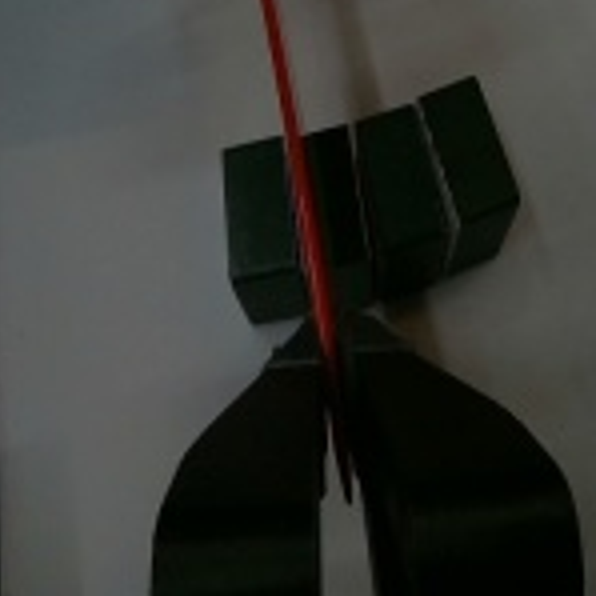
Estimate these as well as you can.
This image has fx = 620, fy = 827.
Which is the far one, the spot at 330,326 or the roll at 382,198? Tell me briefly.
Farther: the roll at 382,198
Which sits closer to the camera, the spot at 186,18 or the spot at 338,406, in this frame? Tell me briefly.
The nearer one is the spot at 338,406.
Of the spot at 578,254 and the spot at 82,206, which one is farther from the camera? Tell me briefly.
Farther: the spot at 82,206
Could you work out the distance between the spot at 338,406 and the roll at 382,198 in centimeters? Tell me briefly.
Straight line: 6.0 cm.
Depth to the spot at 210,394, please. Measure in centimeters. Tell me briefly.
19.0 cm.
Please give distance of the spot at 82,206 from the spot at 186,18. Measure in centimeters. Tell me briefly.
It's about 6.7 cm.
